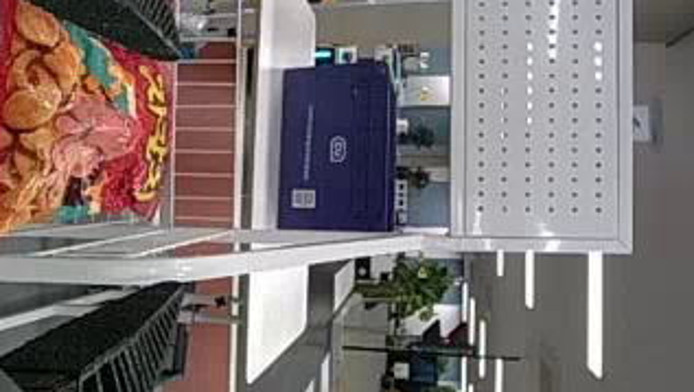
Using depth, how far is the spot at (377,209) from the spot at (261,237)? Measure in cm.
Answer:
82.8 cm
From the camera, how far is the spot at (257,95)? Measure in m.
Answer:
1.256 m
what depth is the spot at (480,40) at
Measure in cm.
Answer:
51.8 cm
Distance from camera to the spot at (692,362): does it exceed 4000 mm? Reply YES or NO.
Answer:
NO
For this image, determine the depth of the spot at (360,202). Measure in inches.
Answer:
54.1 in
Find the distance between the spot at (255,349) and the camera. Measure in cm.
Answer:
126.6 cm
